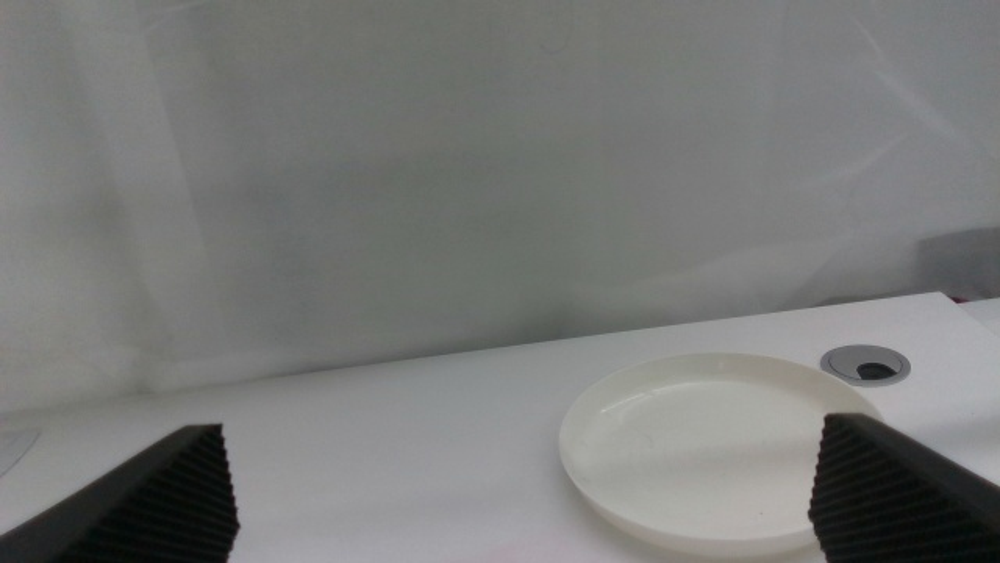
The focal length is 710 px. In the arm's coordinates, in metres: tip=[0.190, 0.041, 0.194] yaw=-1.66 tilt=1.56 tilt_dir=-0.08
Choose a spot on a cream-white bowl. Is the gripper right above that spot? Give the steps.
Cream-white bowl: pixel (705, 446)
Where the gripper would land: below the picture
Error right in the picture ≈ 0.097 m
Error up in the picture ≈ 0.270 m
Picture right, in the arm's axes = (cos(yaw), sin(yaw)) = (cos(-1.66), sin(-1.66)) = (-0.089, -0.996)
Picture up, in the arm's axes = (-sin(yaw), cos(yaw)) = (0.996, -0.089)
Move = error right × picture right + error up × picture up = 0.097 × (-0.089, -0.996) + 0.270 × (0.996, -0.089) = (0.260, -0.121) m
New position = tip + move = (0.190, 0.041) + (0.260, -0.121) = (0.450, -0.080) m
Length of the move = √(0.260² + (-0.121)²) = 0.287 m
Lined up (within 0.02 m)? 0.287 ≥ 0.02, so no
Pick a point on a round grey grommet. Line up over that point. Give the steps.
Round grey grommet: pixel (867, 368)
Where the gripper would land: below the picture
Error right in the picture ≈ 0.227 m
Error up in the picture ≈ 0.340 m
Picture right, in the arm's axes = (cos(yaw), sin(yaw)) = (cos(-1.66), sin(-1.66)) = (-0.089, -0.996)
Picture up, in the arm's axes = (-sin(yaw), cos(yaw)) = (0.996, -0.089)
Move = error right × picture right + error up × picture up = 0.227 × (-0.089, -0.996) + 0.340 × (0.996, -0.089) = (0.318, -0.256) m
New position = tip + move = (0.190, 0.041) + (0.318, -0.256) = (0.508, -0.215) m
Length of the move = √(0.318² + (-0.256)²) = 0.408 m
Lined up before the move (within 0.02 m)? 0.408 ≥ 0.02, so no
